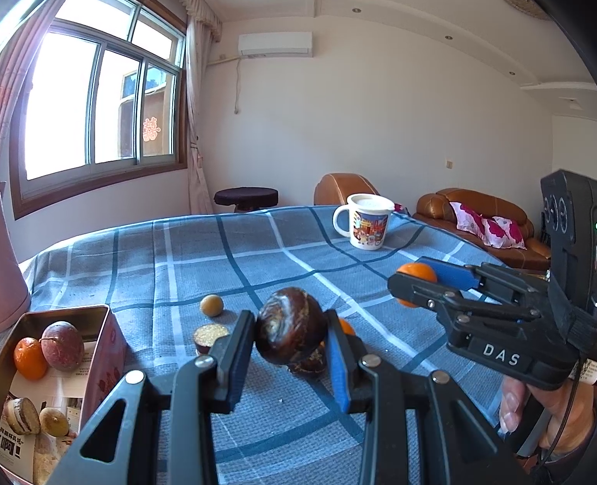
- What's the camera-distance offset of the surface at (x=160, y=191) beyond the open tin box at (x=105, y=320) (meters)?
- Relative to the camera, the surface at (x=160, y=191) is deeper than the open tin box at (x=105, y=320) by 1.58 metres.
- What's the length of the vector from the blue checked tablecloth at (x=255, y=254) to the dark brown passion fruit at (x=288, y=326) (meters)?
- The blue checked tablecloth at (x=255, y=254) and the dark brown passion fruit at (x=288, y=326) are 0.33 metres apart.
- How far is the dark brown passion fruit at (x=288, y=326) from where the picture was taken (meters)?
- The dark brown passion fruit at (x=288, y=326) lies at roughly 0.10 metres from the camera.
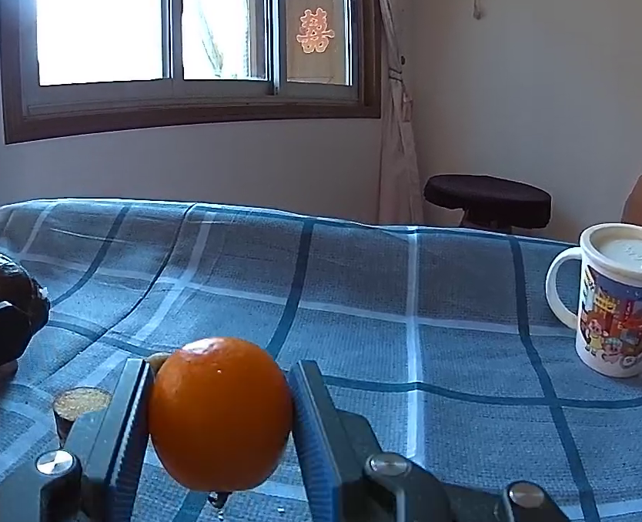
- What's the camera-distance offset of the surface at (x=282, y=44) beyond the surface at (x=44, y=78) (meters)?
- Relative to the camera, the surface at (x=282, y=44) is deeper than the surface at (x=44, y=78) by 0.71 metres.
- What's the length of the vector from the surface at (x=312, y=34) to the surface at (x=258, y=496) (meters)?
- The surface at (x=312, y=34) and the surface at (x=258, y=496) are 2.23 metres apart.
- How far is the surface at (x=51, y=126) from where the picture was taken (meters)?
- The surface at (x=51, y=126) lies at roughly 1.13 metres from the camera.
